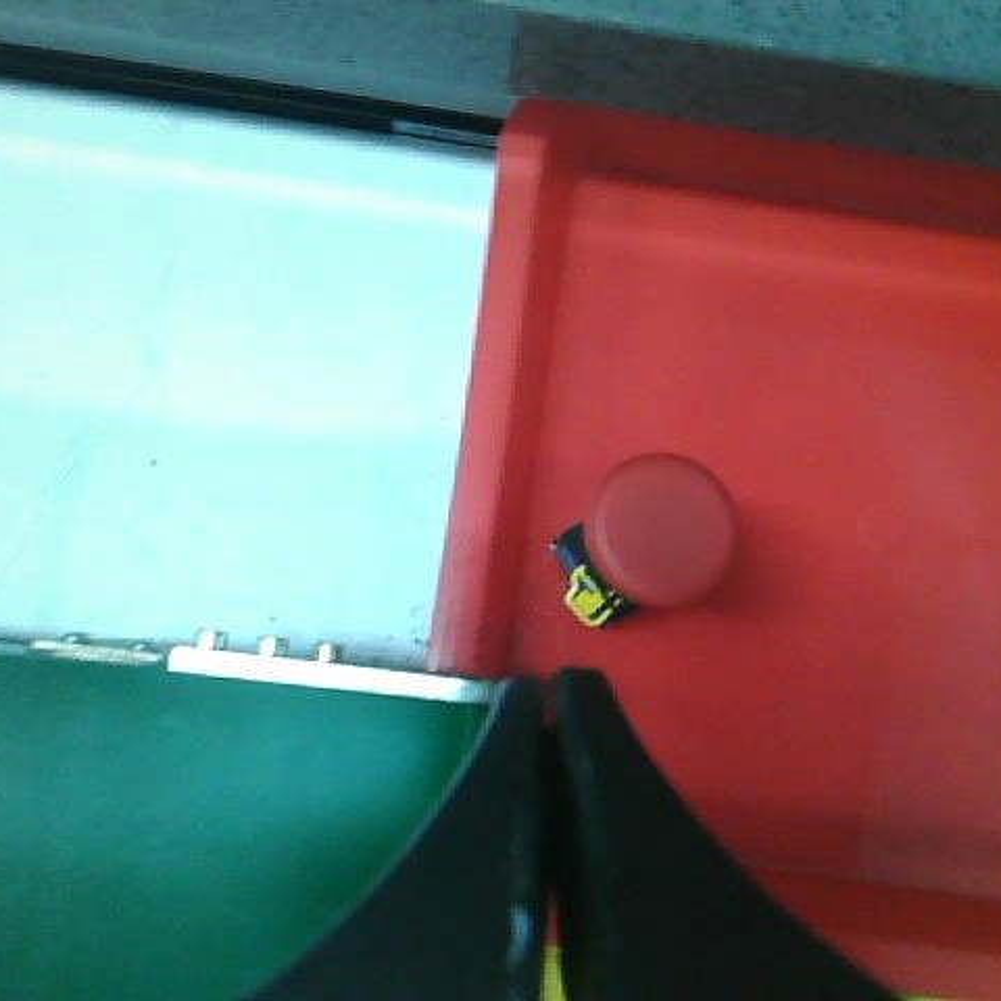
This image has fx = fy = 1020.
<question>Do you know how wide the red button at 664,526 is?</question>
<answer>Approx. 3.8 cm</answer>
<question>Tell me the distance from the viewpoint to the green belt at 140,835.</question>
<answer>Approx. 23.6 cm</answer>
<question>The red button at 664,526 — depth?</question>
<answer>Approx. 25.1 cm</answer>
